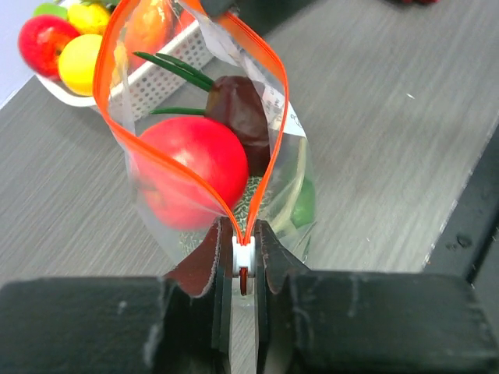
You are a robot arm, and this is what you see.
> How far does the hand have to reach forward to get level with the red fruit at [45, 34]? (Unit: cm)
30.1 cm or so.
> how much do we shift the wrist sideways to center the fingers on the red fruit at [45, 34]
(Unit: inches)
Should be 9.6 in left.
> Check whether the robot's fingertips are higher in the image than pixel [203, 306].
Yes.
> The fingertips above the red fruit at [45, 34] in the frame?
No.
